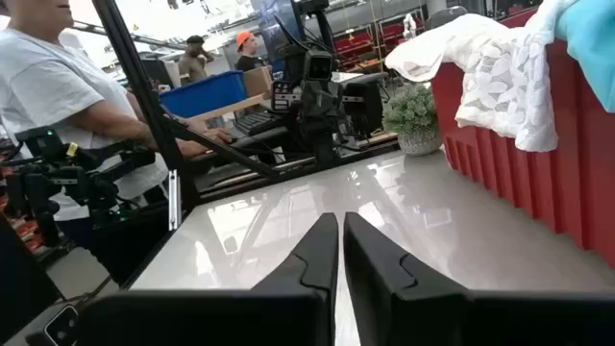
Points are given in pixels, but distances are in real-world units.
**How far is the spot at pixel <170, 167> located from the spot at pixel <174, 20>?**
Approximately 175.4 inches.

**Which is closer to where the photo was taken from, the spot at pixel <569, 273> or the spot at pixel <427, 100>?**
The spot at pixel <569, 273>.

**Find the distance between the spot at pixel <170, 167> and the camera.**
Approximately 31.0 inches.

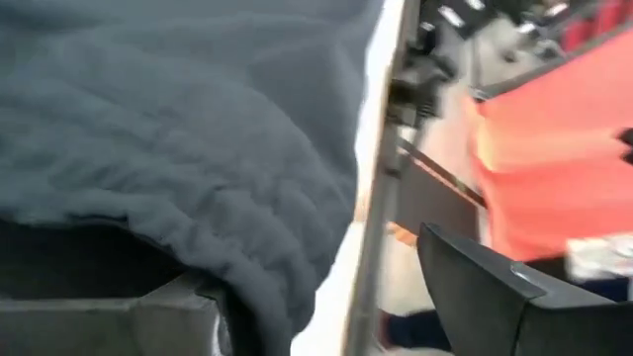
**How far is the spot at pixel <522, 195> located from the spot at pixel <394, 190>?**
Approximately 95.8 inches.

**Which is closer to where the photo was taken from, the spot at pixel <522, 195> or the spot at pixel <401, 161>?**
The spot at pixel <401, 161>.

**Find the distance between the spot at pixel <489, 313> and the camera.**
Approximately 2.7 inches.

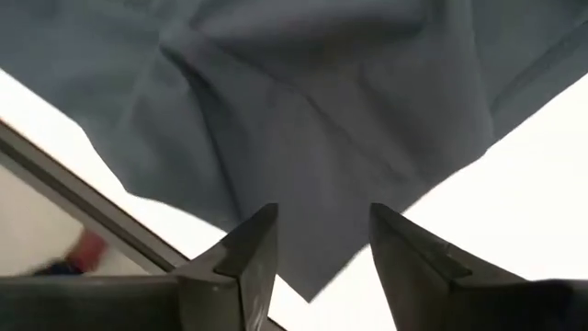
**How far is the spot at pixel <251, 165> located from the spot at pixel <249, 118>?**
Approximately 1.0 inches.

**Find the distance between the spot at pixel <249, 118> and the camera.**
Approximately 6.0 inches.

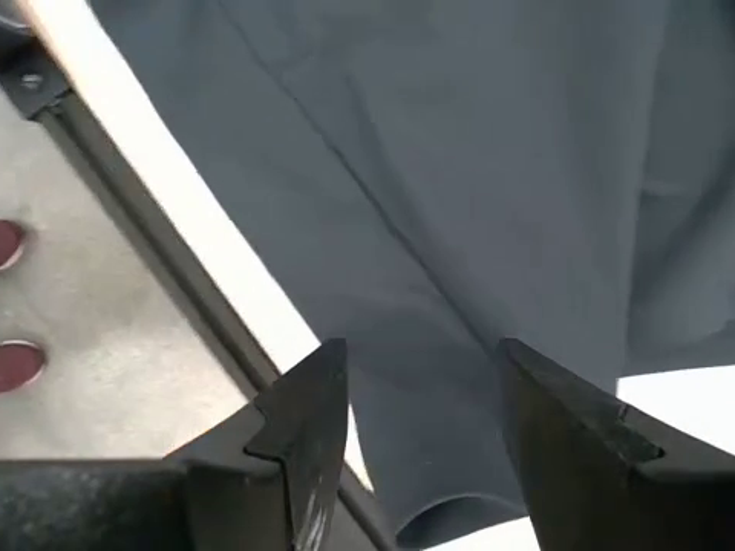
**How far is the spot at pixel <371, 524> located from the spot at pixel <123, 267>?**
Approximately 34.9 inches.

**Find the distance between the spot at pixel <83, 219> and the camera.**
Approximately 37.8 inches.

